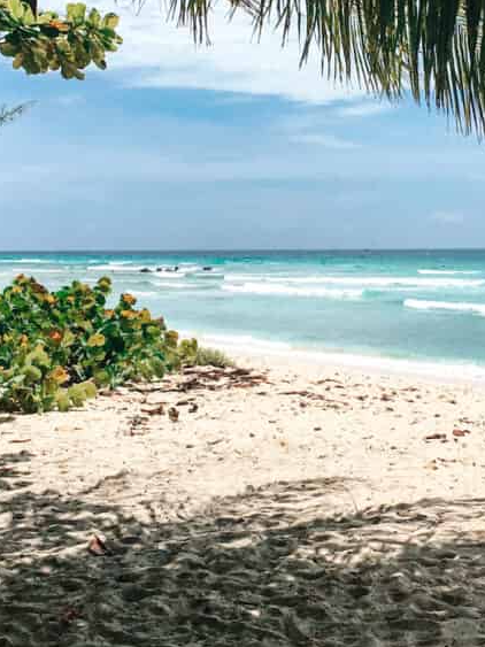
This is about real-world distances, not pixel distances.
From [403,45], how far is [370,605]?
2.14 metres

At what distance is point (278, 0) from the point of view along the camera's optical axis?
4210mm

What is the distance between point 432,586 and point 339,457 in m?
2.06

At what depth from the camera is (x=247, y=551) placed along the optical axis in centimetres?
375

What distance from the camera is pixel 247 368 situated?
29.4ft

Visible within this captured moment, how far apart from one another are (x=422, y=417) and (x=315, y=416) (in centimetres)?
75

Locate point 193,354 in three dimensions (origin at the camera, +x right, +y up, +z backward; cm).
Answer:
(-45, -27, -901)

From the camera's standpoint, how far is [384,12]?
3.25m

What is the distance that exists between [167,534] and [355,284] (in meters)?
34.2

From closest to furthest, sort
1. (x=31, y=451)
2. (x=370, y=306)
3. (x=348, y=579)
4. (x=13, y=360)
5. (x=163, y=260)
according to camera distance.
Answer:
1. (x=348, y=579)
2. (x=31, y=451)
3. (x=13, y=360)
4. (x=370, y=306)
5. (x=163, y=260)

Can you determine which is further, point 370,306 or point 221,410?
point 370,306

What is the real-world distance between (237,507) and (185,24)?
7.50 ft

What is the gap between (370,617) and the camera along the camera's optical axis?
3020 mm

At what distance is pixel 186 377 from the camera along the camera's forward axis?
827 cm

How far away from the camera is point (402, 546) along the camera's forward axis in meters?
3.72

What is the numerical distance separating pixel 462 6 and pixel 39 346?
167 inches

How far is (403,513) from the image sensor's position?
4192 millimetres

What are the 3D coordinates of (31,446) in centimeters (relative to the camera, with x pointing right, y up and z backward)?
(-119, -68, -560)

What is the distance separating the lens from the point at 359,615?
3.04 m

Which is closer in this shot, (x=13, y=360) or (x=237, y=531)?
(x=237, y=531)

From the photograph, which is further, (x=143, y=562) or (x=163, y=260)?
(x=163, y=260)

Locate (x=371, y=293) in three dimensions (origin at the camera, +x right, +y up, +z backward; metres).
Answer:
(4.31, 1.01, -31.32)

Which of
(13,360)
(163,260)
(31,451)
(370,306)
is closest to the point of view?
(31,451)
